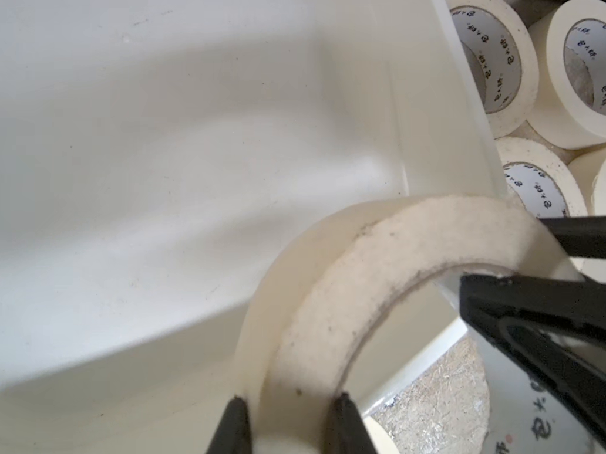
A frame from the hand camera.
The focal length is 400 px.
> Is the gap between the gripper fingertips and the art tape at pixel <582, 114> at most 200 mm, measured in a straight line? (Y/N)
N
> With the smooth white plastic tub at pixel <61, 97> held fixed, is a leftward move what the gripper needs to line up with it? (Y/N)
Y
